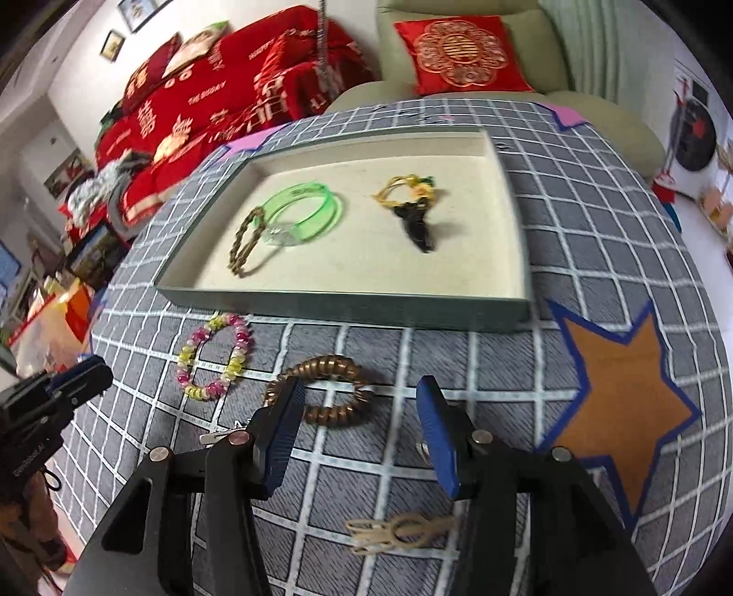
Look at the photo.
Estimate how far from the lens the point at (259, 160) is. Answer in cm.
30.8 cm or so.
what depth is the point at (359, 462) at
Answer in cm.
Approximately 13.2 cm.
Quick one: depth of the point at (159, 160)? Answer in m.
About 1.211 m from the camera.
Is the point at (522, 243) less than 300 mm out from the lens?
yes
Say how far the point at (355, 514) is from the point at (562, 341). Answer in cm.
Looks like 15.0 cm.
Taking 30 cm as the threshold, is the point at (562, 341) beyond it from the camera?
no
